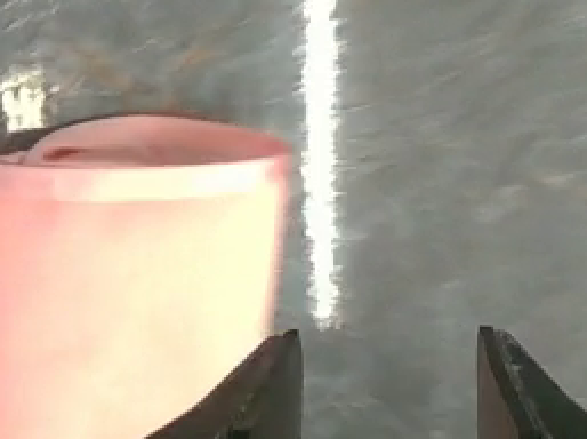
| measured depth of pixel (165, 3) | 25.6 cm |
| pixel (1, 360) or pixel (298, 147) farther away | Pixel (298, 147) |
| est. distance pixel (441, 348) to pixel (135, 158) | 15.6 cm |
